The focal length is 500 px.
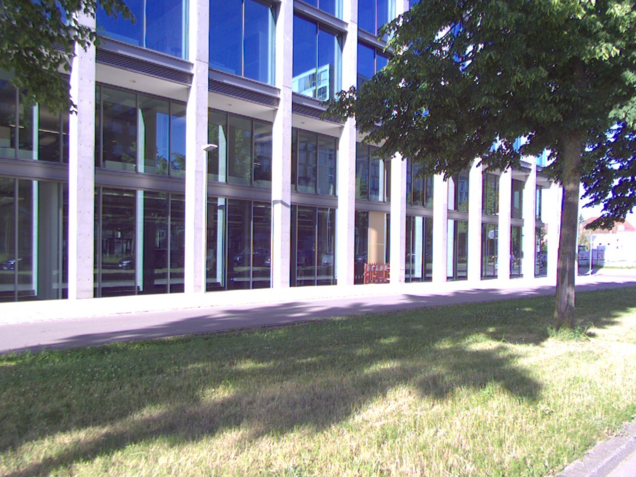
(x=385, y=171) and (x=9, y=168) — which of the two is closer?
(x=9, y=168)

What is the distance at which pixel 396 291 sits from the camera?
1804 centimetres

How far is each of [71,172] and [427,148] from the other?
31.5 feet

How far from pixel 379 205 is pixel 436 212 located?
3310 millimetres

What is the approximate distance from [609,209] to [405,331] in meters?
12.0

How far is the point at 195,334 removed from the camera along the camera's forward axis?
28.6 ft

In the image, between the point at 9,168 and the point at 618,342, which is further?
the point at 9,168

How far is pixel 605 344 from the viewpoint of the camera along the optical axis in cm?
835

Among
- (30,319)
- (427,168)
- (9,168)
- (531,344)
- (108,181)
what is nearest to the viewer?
(531,344)

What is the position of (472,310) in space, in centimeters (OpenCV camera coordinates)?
(382, 174, 1296)

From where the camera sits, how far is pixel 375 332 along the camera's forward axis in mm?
9083

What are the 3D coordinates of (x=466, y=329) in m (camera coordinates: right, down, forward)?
(2.77, 1.65, 9.72)

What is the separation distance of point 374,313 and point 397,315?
25.9 inches

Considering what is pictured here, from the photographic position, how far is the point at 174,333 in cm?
860

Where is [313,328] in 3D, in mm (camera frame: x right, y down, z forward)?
(-104, 1693, 9878)

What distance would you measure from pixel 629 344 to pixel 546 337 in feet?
3.77

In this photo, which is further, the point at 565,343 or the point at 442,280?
the point at 442,280

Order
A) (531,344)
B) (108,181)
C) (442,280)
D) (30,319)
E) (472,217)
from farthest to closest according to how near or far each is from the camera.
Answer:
(472,217), (442,280), (108,181), (30,319), (531,344)

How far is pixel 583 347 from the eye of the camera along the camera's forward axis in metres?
8.01

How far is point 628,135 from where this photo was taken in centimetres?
1763

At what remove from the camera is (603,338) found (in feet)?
29.5

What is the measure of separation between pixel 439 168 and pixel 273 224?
912 centimetres

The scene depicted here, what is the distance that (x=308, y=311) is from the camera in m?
12.2
